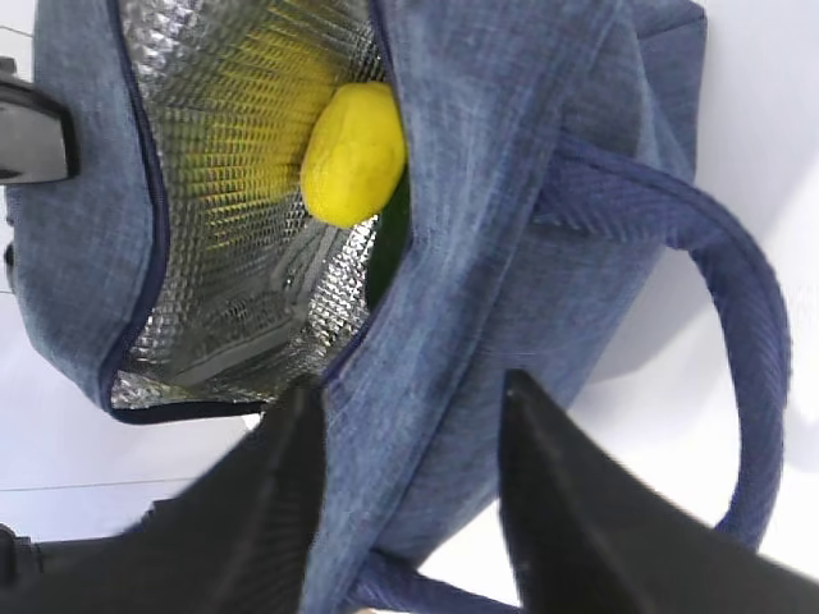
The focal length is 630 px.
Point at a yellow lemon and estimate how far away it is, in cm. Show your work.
Location: (353, 154)
Edges: (334, 226), (378, 83)
Size in pixels = √((378 − 334)² + (226 − 83)²) = 150 px
Real size ≈ 7.0 cm
Distance from the camera = focal length × real size / size in pixels = 630 × 7.0 / 150 = 29.4 cm
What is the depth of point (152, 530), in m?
0.07
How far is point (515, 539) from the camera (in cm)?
10.3
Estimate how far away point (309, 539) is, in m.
0.11
